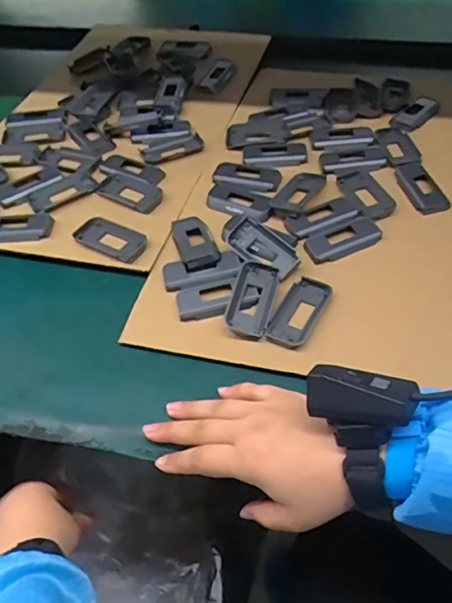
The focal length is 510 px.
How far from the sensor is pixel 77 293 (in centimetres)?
51.5

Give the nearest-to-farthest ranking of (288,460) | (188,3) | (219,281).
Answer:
(288,460), (219,281), (188,3)

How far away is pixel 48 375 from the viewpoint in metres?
0.466

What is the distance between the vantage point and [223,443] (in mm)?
368

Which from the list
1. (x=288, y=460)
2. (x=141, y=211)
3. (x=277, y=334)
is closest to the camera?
(x=288, y=460)

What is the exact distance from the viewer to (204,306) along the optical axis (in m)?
0.470

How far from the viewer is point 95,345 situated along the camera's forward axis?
0.477 metres

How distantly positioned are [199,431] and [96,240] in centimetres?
25.3

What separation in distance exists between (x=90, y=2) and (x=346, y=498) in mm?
1227

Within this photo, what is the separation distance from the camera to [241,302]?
469 millimetres

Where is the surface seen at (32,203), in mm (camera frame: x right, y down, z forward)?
(-209, -104, 592)

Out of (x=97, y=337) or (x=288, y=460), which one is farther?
(x=97, y=337)

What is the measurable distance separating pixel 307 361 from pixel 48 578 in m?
0.257

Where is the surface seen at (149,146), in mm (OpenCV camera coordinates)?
(-89, -185, 650)

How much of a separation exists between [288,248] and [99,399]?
22.1 cm

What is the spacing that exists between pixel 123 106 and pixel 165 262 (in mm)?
319

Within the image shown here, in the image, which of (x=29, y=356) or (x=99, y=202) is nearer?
(x=29, y=356)

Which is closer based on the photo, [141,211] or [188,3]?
[141,211]

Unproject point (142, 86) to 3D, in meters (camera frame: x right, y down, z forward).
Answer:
(-0.112, -0.294, 0.751)

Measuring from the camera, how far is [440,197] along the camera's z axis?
523 millimetres

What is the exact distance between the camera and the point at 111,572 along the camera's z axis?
1.890 ft

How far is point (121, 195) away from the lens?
0.593 metres

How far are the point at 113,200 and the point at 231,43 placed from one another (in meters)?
0.393
